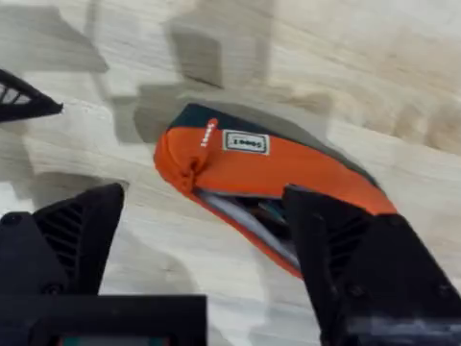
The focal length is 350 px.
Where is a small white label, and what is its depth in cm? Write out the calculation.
Location: (247, 142)
Endpoints: (223, 139), (269, 144)
Size in the image = sqrt((269 - 223)^2 + (144 - 139)^2) = 46 px
Real size ≈ 3.7 cm
Depth = focal length * real size / size in the image = 350 * 3.7 / 46 = 28.2 cm
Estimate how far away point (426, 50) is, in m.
0.295
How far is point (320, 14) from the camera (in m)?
0.280
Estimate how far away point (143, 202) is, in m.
0.347
